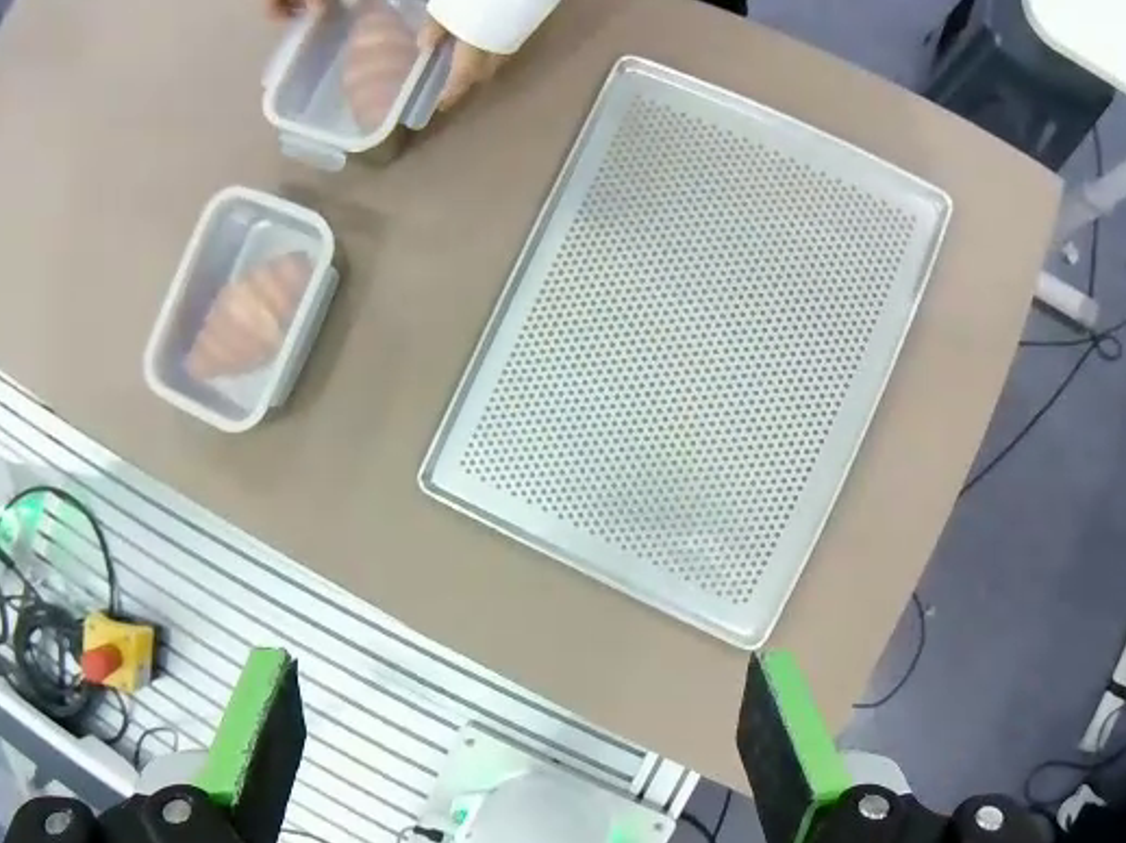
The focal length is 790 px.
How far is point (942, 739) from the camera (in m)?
1.371
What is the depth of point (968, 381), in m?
0.569
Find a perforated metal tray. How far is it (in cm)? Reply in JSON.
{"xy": [659, 416], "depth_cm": 61.2}
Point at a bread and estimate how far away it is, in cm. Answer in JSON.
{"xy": [248, 318], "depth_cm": 63.2}
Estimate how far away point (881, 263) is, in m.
0.581
